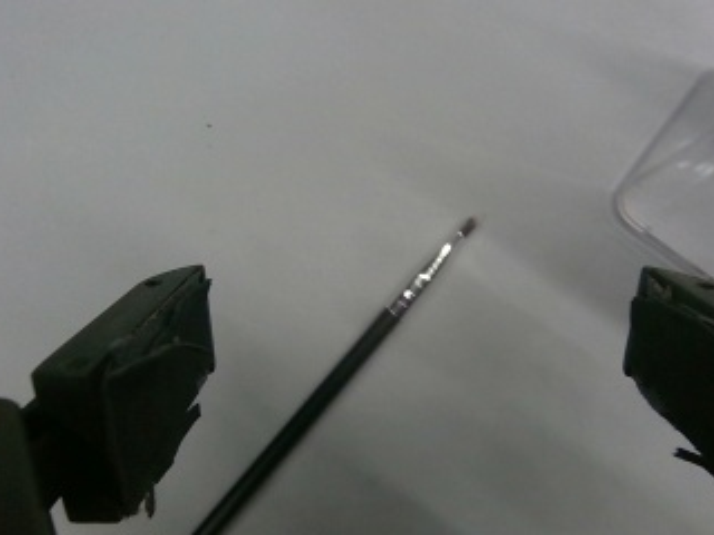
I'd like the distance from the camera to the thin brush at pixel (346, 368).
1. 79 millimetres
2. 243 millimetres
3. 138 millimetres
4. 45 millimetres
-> 3
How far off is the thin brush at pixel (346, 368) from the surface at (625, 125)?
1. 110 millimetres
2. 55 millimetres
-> 1
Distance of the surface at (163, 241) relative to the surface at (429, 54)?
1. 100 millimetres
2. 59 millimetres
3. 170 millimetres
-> 1
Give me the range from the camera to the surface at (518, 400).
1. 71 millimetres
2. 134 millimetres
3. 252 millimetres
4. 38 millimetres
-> 2
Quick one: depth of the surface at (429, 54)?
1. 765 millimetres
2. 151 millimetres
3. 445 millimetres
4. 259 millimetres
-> 2
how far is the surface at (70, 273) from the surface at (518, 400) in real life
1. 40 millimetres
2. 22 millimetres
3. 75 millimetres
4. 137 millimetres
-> 4
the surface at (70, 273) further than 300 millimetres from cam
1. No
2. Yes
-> 1
